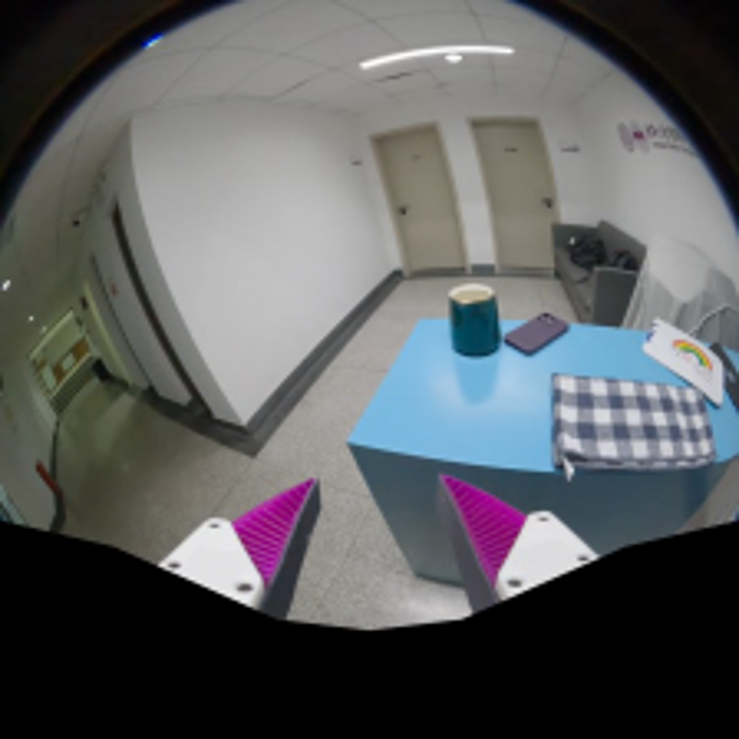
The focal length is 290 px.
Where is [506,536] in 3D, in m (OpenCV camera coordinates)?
(0.051, 0.062, 0.085)

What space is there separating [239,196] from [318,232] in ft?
3.14

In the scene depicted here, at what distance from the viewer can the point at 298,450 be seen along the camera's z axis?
1720 mm

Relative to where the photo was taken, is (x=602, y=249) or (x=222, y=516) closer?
(x=222, y=516)

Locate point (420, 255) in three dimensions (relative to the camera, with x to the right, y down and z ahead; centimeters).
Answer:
(72.2, -161.6, 387.3)

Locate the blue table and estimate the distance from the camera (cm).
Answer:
[463,404], 45.4 cm

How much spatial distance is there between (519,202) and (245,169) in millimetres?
3170

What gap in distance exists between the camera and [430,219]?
3.50 m

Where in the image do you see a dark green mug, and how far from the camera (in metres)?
(476, 321), 0.507 metres

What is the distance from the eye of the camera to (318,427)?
1862 mm

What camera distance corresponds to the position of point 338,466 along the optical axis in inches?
60.81

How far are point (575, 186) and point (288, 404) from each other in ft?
13.12

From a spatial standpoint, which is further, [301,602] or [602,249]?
[602,249]

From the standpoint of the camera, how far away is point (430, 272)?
12.667 feet

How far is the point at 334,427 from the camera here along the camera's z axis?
182.5 cm

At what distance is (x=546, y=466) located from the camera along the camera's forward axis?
31.5 cm

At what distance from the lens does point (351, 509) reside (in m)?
1.29

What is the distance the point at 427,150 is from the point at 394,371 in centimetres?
377.2

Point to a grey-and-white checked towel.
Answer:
[628, 417]

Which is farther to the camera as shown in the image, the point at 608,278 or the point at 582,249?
the point at 582,249
